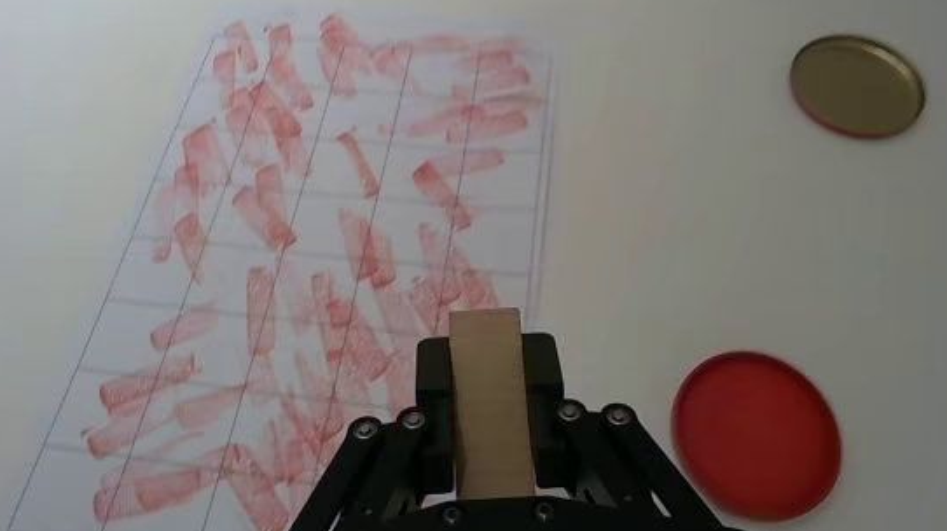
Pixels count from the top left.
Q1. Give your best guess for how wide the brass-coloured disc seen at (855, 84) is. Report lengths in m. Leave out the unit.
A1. 0.067

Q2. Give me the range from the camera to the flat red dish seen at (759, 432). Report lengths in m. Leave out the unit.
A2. 0.275

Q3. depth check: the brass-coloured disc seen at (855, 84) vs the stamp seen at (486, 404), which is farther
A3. brass-coloured disc

